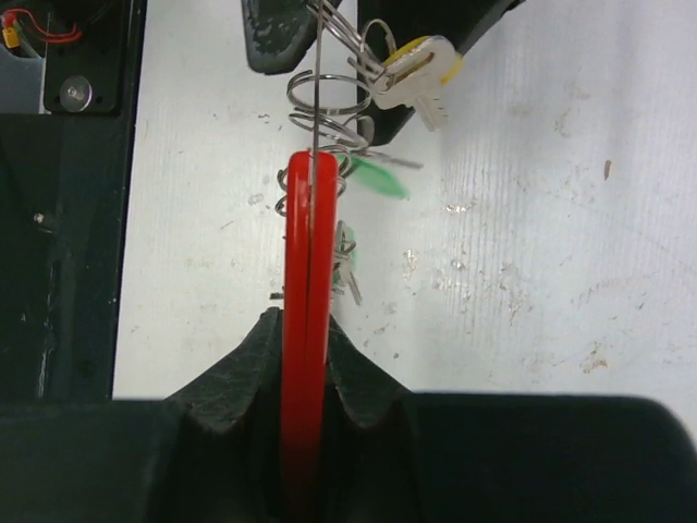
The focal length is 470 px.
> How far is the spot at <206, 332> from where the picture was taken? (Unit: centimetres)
approximately 35.8 centimetres
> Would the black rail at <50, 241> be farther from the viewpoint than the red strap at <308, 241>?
yes
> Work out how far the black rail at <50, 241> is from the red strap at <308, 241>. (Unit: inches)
approximately 15.0 inches
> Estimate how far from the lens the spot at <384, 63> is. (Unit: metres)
approximately 0.196 metres
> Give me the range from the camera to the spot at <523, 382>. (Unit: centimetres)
approximately 32.8 centimetres
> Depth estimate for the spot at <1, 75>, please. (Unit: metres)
approximately 0.383 metres
